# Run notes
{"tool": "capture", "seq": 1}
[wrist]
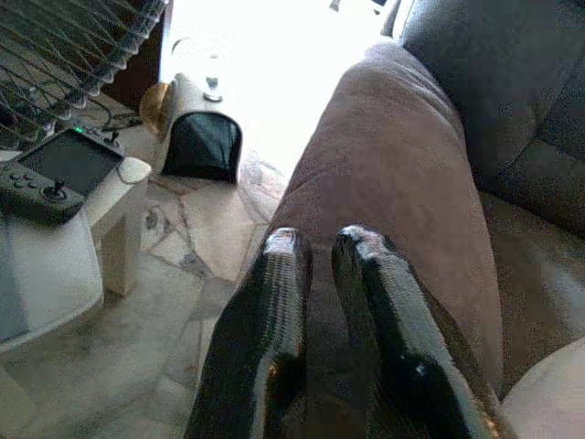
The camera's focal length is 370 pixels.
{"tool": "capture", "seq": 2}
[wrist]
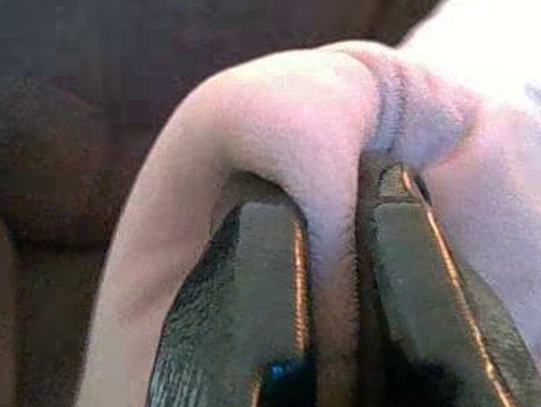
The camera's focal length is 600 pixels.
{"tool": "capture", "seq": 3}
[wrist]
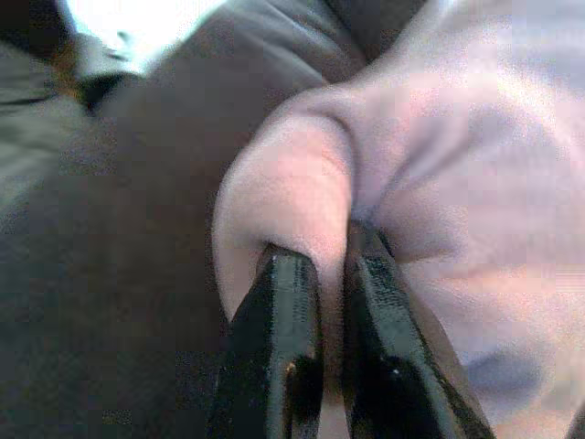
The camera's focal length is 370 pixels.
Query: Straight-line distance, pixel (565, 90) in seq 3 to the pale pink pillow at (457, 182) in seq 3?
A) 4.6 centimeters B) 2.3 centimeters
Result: A
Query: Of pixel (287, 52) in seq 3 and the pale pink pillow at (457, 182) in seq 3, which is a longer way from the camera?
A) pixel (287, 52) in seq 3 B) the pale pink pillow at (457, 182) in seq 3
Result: A
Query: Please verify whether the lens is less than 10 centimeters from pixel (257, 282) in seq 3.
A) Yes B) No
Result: A
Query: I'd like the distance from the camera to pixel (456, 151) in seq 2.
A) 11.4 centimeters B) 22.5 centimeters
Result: A
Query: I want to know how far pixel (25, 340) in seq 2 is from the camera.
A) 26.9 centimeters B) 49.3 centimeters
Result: B
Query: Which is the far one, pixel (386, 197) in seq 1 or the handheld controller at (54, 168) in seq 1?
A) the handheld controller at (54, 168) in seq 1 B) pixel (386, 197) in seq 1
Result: A
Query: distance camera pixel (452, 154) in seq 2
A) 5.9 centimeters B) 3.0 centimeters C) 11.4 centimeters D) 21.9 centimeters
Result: C
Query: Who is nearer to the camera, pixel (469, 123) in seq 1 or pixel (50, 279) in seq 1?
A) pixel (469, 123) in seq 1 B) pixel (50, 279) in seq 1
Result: B
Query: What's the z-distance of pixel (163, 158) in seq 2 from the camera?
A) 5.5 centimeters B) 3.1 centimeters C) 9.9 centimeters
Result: C
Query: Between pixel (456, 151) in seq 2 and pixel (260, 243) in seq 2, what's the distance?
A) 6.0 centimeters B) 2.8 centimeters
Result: A
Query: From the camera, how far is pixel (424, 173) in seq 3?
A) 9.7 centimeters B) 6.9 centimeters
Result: A
